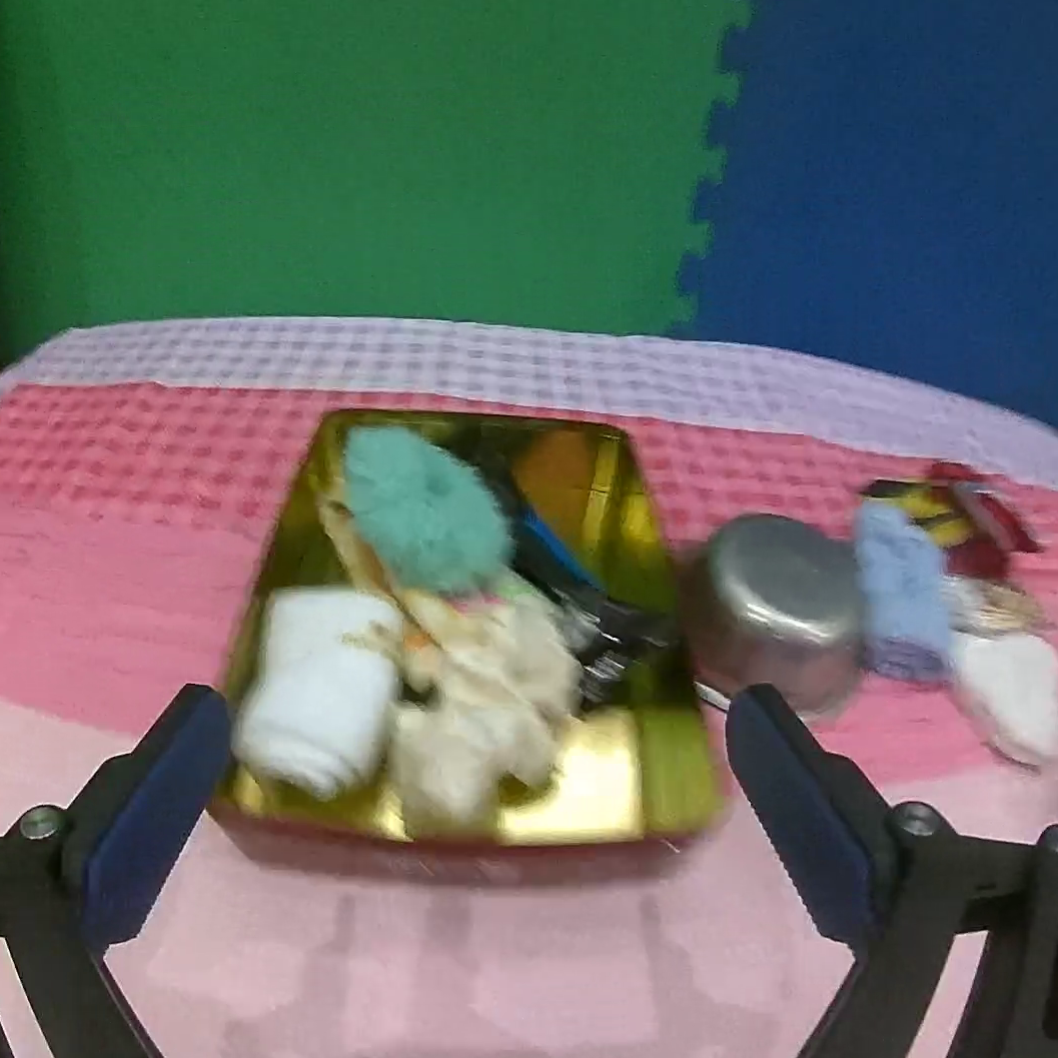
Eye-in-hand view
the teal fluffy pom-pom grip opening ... 9.2 cm
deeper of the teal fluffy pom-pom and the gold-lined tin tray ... the teal fluffy pom-pom
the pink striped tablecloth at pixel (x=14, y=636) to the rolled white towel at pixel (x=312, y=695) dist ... 19.1 cm
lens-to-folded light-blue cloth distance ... 26.4 cm
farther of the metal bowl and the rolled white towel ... the metal bowl
